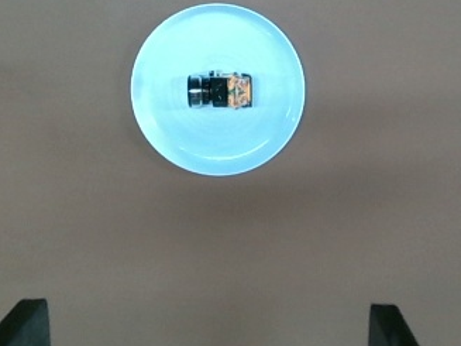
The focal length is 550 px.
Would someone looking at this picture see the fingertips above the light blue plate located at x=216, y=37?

No.

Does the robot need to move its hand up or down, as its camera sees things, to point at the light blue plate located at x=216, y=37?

Go up.

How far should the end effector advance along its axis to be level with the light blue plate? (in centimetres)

43.7 cm in the pointing direction.

